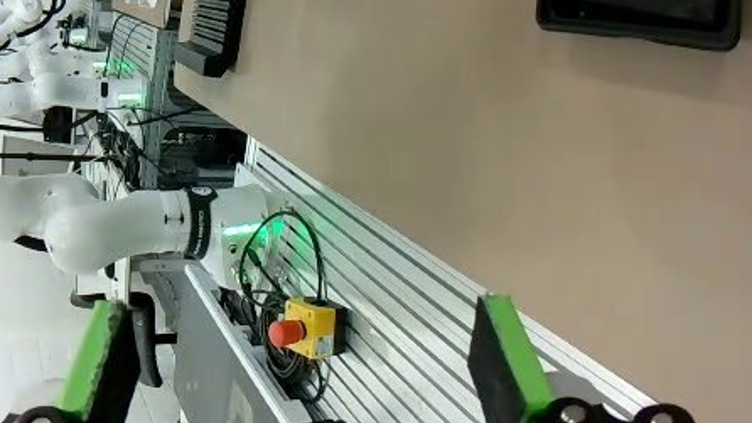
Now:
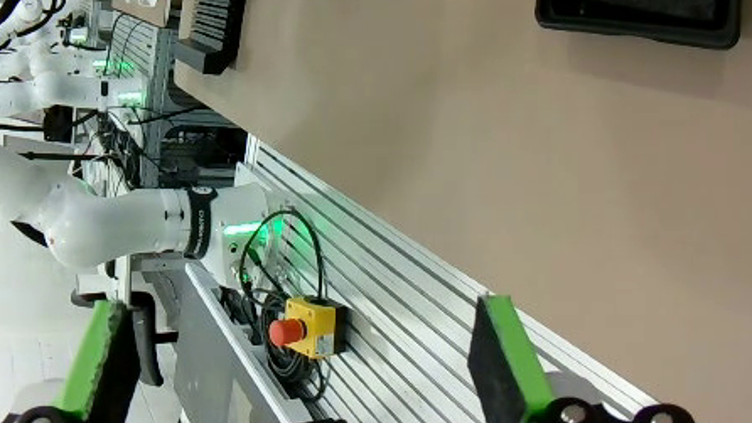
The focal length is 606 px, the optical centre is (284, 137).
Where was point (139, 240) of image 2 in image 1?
[138, 242]
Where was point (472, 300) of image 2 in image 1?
[472, 301]
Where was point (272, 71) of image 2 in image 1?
[272, 72]
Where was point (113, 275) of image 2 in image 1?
[113, 276]
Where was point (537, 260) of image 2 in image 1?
[536, 261]
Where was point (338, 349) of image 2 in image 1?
[337, 350]
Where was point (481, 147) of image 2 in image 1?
[481, 148]
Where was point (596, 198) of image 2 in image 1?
[595, 199]
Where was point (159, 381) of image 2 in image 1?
[158, 382]
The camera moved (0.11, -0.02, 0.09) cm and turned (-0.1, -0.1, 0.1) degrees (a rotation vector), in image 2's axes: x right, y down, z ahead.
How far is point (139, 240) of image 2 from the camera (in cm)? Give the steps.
Same point in image 1: (138, 242)
Lens distortion: small
Corrected for the turn = (138, 242) rotated by (0.1, 0.1, -0.1) degrees = (139, 241)
Disparity in y = 241 - 240 = 1 px, too small to triangulate
Depth: about 98.8 cm
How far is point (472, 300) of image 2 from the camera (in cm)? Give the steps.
Same point in image 1: (472, 301)
Lens distortion: too large to triangulate
Depth: about 62.0 cm
